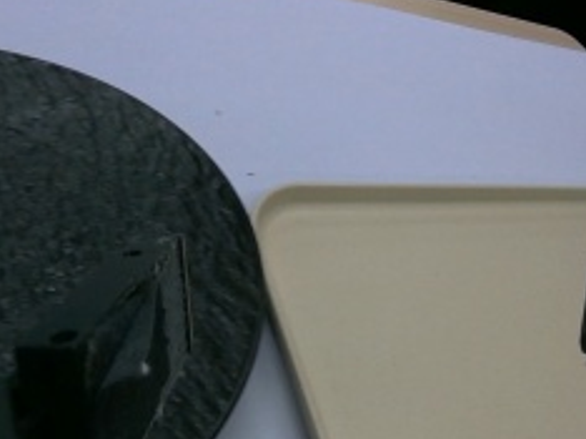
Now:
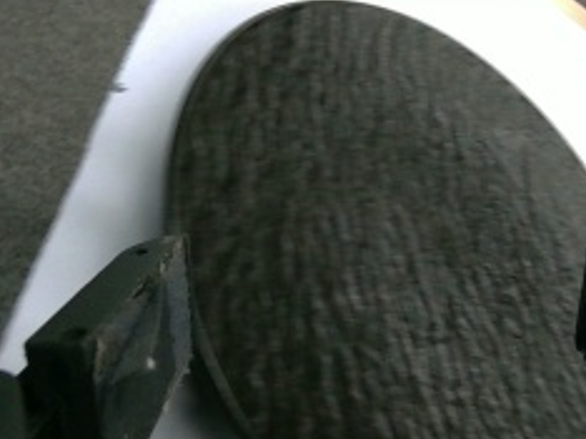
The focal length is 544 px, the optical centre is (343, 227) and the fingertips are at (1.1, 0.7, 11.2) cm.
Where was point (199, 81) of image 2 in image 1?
out of view
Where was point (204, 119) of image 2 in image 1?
out of view
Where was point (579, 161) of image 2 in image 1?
[141, 103]
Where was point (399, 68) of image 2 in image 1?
out of view
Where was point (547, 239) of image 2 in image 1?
[110, 195]
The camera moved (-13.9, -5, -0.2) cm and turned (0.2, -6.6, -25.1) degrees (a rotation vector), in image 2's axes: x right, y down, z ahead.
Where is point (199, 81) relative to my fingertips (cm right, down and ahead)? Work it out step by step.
Match in image 1: out of view, so can't triangulate
Depth by eye ≈ 14.5 cm
Right of the camera = (x - centre x) * depth / focal length = (199 - 343) * 14.5 / 544 = -3.8 cm
Down from the camera = (y - centre y) * depth / focal length = (81 - 227) * 14.5 / 544 = -3.9 cm
Offset = (right, down, depth) - fingertips = (-3.8, -3.9, 14.5) - (1.1, 0.7, 11.2) = (-4.9, -4.6, 3.3) cm
Between the fingers? no
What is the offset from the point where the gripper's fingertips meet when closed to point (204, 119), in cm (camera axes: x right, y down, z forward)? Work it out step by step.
Match in image 1: out of view, so can't triangulate
Depth by eye ≈ 14.4 cm
Right of the camera = (x - centre x) * depth / focal length = (204 - 343) * 14.4 / 544 = -3.7 cm
Down from the camera = (y - centre y) * depth / focal length = (119 - 227) * 14.4 / 544 = -2.9 cm
Offset = (right, down, depth) - fingertips = (-3.7, -2.9, 14.4) - (1.1, 0.7, 11.2) = (-4.8, -3.6, 3.2) cm
Between the fingers? no
